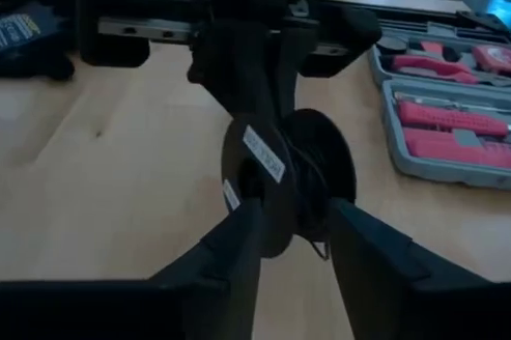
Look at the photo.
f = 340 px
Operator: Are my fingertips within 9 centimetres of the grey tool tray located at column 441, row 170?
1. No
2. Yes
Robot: 1
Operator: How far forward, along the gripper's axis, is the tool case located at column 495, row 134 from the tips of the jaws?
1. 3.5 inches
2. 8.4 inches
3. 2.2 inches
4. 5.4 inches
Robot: 2
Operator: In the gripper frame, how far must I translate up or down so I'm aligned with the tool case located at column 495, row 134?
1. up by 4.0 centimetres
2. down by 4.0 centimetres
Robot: 2
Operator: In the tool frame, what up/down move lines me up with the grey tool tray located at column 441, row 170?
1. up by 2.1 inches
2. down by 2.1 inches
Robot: 2
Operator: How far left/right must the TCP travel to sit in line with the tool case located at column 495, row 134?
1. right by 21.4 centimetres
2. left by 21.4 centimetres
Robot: 1
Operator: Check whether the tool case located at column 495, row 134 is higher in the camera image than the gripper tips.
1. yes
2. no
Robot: 1
